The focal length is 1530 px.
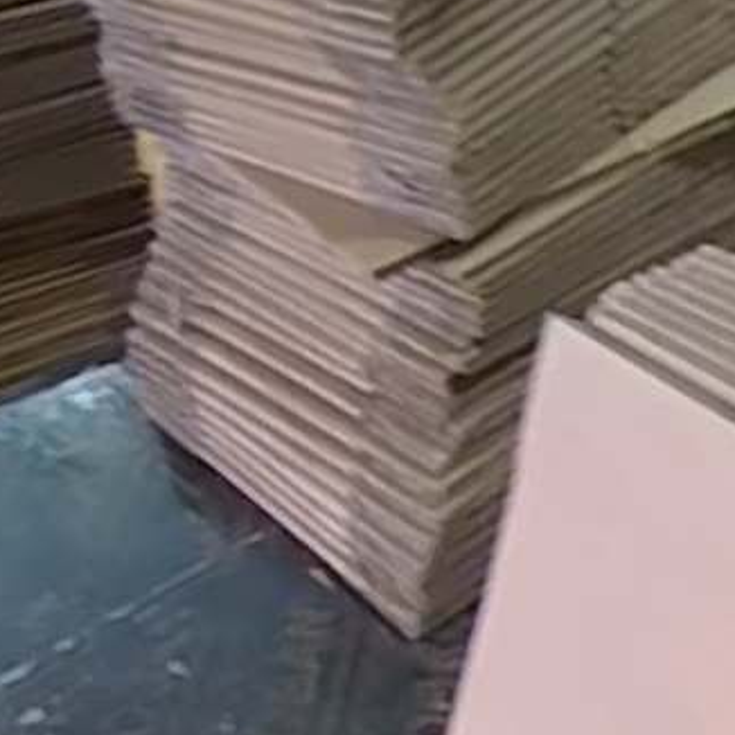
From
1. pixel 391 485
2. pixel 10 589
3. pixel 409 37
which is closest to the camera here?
pixel 409 37

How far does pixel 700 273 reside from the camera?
0.673 metres

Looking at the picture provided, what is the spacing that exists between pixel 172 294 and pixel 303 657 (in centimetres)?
28.6

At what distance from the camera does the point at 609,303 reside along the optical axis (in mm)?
667

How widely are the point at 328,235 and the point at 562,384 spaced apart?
0.313m

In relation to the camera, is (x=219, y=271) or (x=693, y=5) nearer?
(x=693, y=5)

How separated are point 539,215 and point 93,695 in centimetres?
39.3

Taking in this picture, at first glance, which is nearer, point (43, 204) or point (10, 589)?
point (10, 589)

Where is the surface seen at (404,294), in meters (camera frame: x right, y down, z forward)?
(0.022, -0.043, 0.900)

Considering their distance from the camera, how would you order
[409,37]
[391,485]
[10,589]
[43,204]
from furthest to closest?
[43,204]
[10,589]
[391,485]
[409,37]

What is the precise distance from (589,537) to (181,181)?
0.482 meters

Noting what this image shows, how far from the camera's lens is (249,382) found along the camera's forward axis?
1.080 meters

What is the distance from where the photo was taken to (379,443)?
0.956 m

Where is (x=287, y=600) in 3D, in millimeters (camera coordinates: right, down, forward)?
(-50, 148, 996)

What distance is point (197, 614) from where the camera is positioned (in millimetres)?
998

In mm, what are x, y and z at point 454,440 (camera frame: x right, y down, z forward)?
(51, 43, 904)

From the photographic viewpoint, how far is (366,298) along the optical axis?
3.093ft

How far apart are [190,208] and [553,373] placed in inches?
18.42

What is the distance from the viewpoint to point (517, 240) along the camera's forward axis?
88.6 centimetres

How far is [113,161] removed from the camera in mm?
1489

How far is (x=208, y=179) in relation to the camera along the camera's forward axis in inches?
41.20

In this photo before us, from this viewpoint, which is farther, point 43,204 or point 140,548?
point 43,204

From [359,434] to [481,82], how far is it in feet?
0.807
